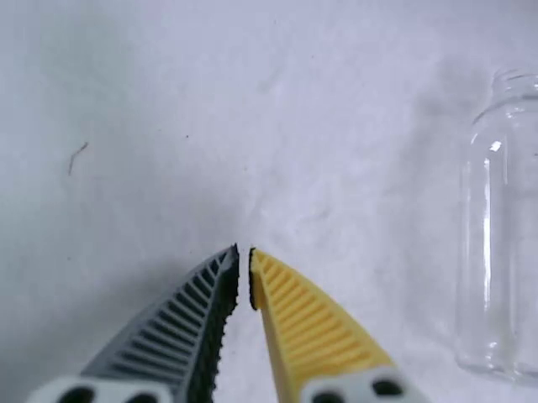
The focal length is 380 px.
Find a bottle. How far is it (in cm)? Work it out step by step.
Pixel: (498, 279)
Opposite edges: (496, 75), (496, 373)
Apparent span = 373 − 75 = 298 px
True span ≈ 12.9 cm
Distance = focal length × true span ÷ apparent span = 380 × 12.9 ÷ 298 = 16.4 cm
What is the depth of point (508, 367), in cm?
14.4
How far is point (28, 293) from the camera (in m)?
0.145
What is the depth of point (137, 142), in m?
0.161
